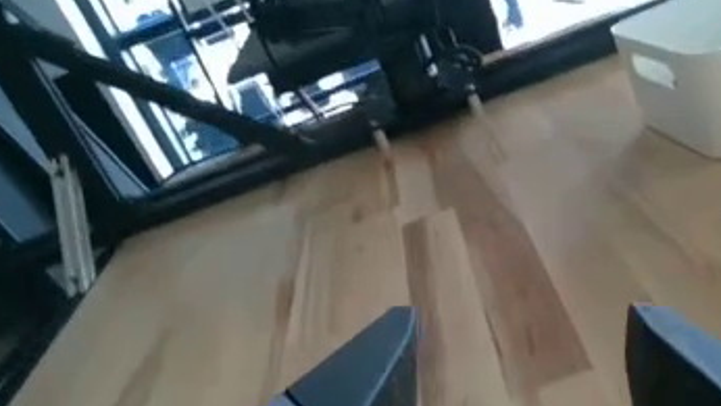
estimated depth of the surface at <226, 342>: 19.3 inches
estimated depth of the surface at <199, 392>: 17.5 inches
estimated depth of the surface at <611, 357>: 12.5 inches
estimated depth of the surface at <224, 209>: 29.8 inches
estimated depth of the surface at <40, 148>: 29.4 inches
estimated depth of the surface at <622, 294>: 14.0 inches
